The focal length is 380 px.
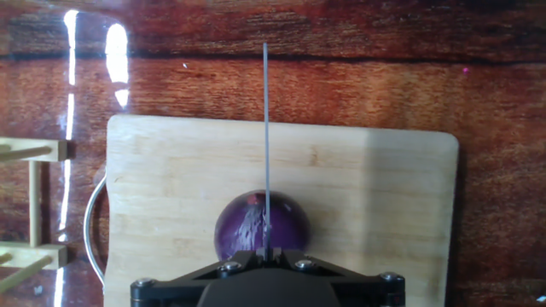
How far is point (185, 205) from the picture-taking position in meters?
0.378

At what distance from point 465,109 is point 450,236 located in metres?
0.122

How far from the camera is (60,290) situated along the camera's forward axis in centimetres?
41.3

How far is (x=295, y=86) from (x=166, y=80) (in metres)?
0.130

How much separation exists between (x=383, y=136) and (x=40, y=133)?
348 mm

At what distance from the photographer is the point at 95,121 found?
398 millimetres

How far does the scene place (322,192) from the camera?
1.206ft

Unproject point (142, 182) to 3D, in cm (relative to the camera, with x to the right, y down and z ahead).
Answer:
(-13.1, 3.2, 38.0)

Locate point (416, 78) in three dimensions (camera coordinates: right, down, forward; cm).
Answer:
(13.6, -6.9, 37.2)

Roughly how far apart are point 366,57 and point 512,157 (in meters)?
0.169

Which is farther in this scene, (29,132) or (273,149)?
(29,132)

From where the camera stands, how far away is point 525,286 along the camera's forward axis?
0.377 metres

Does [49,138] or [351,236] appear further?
[49,138]

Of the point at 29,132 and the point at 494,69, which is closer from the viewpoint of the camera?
the point at 494,69

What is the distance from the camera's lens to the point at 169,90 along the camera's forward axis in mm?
390

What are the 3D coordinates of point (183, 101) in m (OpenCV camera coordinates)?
(-0.093, -0.050, 0.390)

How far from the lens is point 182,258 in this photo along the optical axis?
1.255 ft

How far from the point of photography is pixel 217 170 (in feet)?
1.226

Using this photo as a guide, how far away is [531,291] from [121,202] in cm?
41.2

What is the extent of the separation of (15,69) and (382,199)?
39.4 centimetres

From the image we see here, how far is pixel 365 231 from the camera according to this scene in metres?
0.367
